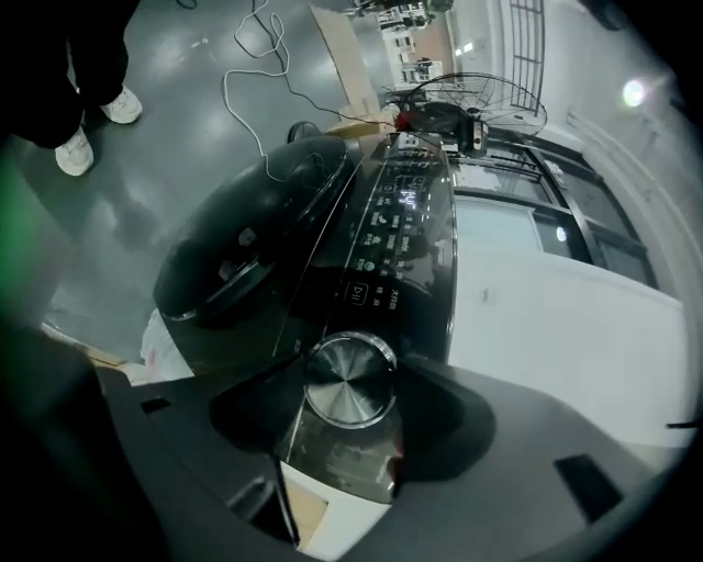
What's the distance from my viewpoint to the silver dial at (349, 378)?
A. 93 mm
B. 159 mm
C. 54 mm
A.

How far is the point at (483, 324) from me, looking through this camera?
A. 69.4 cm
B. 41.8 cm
A.

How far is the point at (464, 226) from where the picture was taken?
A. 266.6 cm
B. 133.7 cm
B.

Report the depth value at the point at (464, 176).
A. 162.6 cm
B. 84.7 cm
A.

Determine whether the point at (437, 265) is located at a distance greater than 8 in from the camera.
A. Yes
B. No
B.

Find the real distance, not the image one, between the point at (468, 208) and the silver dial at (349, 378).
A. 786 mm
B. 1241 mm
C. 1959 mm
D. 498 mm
C.

